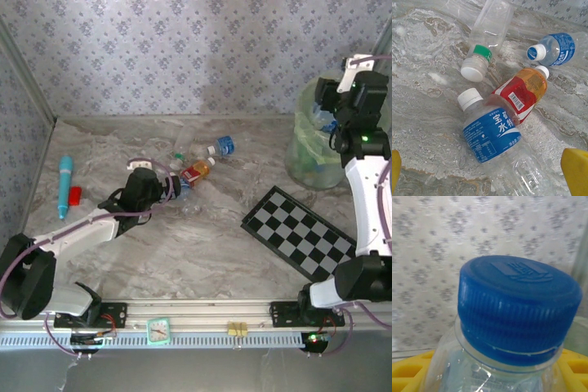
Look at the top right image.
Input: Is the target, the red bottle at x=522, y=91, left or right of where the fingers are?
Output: right
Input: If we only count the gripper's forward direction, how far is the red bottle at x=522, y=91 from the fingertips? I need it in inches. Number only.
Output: 5.4
